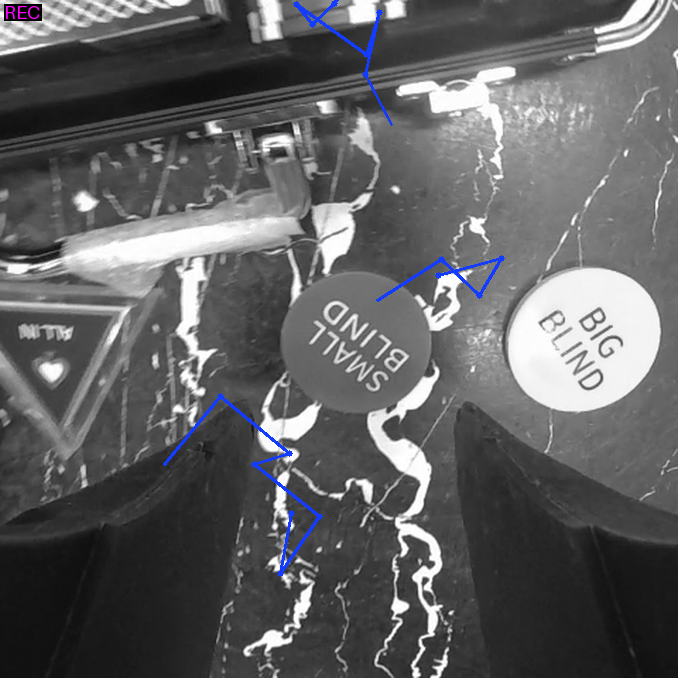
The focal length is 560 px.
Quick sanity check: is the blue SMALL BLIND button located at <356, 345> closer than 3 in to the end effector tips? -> yes
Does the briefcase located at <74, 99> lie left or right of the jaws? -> left
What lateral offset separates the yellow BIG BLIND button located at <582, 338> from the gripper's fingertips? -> right: 3.0 in
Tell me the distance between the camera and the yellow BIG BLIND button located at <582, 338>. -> 7.2 in
